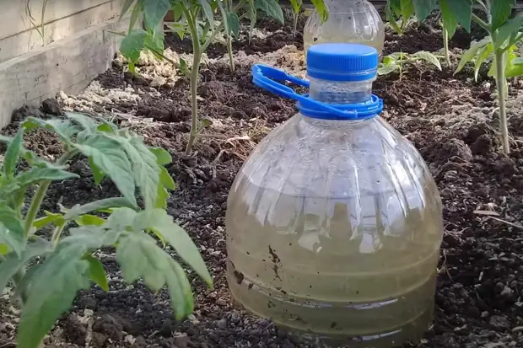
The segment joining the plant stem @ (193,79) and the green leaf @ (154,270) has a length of 24.2 in.
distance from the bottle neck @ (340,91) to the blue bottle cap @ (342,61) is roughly 1.3 in
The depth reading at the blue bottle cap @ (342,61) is 28.0 in.
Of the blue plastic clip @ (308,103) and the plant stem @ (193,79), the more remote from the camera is the plant stem.
